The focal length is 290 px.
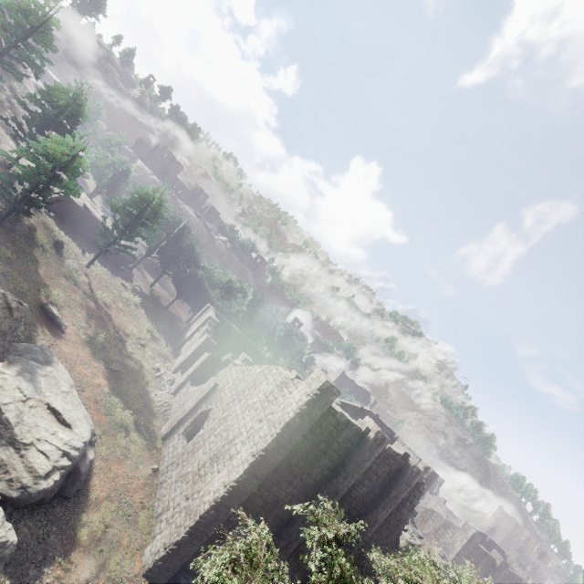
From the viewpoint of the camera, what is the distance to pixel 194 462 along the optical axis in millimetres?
17984

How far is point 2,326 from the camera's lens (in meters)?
12.5

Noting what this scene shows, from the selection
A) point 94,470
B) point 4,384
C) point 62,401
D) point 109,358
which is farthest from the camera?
point 109,358

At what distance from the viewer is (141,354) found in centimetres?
2903

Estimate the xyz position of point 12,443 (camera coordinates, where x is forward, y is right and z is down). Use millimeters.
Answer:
(11617, -11127, 6008)

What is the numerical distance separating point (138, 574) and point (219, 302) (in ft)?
118

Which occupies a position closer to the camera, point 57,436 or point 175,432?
point 57,436

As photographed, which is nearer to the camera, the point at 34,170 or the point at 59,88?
the point at 34,170

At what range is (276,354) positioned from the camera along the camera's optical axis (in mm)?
71562

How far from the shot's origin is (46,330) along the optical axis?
64.6 ft

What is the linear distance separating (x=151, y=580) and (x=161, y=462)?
7377 mm

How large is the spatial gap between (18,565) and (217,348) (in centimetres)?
3233

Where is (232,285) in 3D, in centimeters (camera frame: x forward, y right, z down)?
(5291, -1083, -124)

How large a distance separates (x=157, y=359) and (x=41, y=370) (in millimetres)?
16667

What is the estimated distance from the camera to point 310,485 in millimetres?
16266

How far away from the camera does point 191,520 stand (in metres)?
14.2

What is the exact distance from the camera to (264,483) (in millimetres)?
15258

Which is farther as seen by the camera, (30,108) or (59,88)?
(30,108)

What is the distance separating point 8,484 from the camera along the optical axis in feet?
35.4

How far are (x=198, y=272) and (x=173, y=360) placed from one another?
17.4 metres

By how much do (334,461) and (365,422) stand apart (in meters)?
2.82

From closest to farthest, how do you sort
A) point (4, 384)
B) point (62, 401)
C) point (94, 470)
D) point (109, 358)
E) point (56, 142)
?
point (4, 384)
point (62, 401)
point (94, 470)
point (56, 142)
point (109, 358)

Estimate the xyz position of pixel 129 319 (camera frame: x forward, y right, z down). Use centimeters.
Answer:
(3173, -1770, 302)
